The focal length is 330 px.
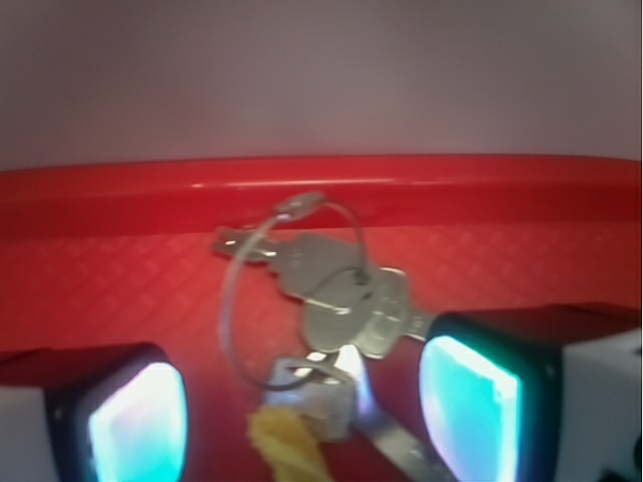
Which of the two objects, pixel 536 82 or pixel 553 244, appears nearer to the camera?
pixel 536 82

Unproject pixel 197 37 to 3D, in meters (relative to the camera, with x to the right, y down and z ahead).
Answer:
(-0.026, -0.050, 0.076)

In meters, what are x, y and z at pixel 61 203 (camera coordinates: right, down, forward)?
(-0.078, -0.014, 0.102)

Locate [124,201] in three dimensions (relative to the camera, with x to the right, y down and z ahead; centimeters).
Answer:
(-5.8, -1.4, 10.3)

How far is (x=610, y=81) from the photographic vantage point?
3.50 inches

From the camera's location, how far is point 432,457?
0.276 feet

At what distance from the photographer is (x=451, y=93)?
94 mm

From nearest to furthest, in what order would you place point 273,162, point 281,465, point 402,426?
point 281,465 < point 402,426 < point 273,162

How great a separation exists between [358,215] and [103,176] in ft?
0.275

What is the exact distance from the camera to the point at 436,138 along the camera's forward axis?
10.8 cm

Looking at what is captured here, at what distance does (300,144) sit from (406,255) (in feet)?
0.165

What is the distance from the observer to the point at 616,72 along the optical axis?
0.086 meters

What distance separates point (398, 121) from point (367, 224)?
0.034 m

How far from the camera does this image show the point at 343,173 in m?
0.107

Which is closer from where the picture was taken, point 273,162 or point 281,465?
point 281,465

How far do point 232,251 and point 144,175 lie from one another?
38 mm

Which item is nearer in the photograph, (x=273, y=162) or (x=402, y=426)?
(x=402, y=426)

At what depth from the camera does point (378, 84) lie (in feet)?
0.298

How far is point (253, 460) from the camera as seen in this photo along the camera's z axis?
0.278 ft

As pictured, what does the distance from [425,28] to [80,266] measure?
0.122m

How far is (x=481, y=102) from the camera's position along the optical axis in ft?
0.317

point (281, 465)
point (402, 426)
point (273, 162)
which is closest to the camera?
point (281, 465)

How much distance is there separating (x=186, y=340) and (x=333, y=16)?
0.308 ft
